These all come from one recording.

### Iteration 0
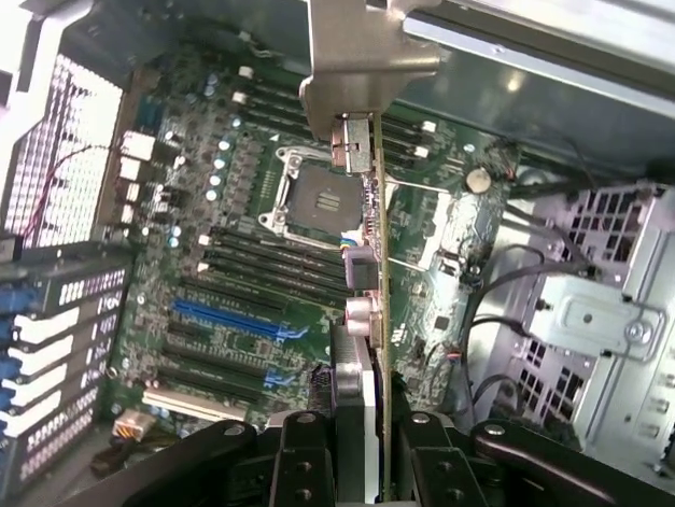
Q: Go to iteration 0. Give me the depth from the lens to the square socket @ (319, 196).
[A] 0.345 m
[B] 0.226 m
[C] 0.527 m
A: [A]

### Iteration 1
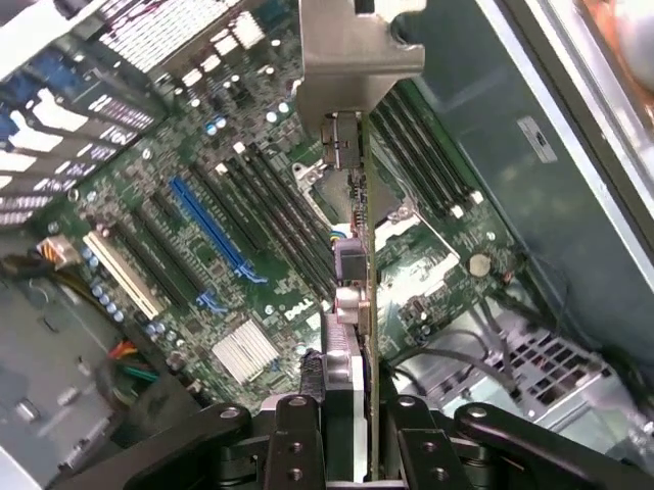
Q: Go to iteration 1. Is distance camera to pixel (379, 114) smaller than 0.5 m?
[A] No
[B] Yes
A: [B]
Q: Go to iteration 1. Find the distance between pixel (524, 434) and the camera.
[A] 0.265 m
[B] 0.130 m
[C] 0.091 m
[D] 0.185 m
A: [C]

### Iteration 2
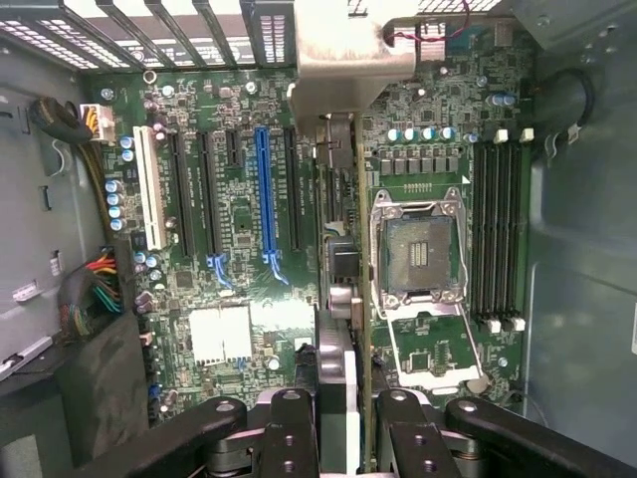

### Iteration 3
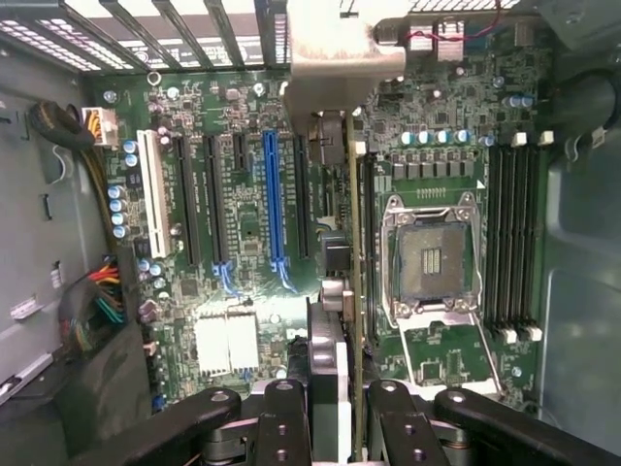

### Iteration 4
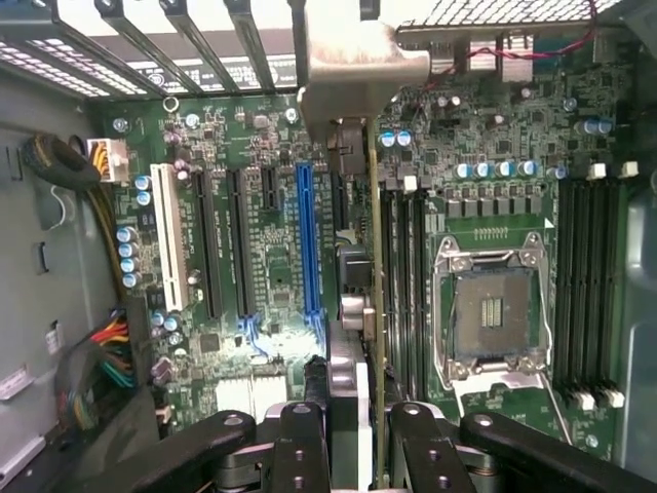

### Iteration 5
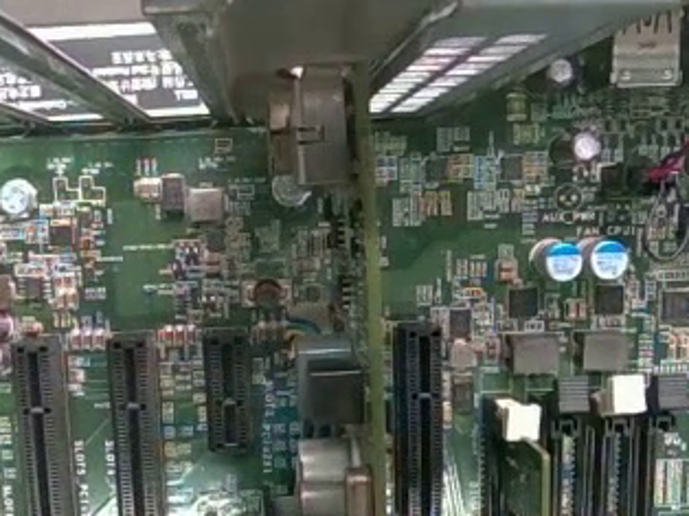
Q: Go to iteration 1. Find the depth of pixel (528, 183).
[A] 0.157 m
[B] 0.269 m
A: [B]
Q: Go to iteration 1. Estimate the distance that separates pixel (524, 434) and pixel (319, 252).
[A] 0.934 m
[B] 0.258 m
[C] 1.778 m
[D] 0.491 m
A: [B]
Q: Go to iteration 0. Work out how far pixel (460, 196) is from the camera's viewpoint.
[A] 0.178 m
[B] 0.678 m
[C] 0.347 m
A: [C]
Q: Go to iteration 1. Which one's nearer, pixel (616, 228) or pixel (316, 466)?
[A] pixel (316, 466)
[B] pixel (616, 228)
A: [A]
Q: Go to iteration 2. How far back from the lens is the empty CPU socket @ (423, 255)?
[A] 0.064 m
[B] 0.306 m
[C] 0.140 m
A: [B]
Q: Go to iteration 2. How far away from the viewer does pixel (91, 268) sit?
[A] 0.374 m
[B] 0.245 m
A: [B]
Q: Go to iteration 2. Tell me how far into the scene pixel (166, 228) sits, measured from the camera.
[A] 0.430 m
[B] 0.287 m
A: [B]
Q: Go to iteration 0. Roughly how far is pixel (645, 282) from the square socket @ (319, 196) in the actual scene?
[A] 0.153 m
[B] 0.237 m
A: [B]
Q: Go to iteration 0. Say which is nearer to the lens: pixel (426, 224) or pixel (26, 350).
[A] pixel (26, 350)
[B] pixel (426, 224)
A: [A]
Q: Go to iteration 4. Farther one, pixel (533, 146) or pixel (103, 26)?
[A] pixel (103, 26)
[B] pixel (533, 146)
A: [B]
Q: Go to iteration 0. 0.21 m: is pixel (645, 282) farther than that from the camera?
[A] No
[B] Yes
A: [B]
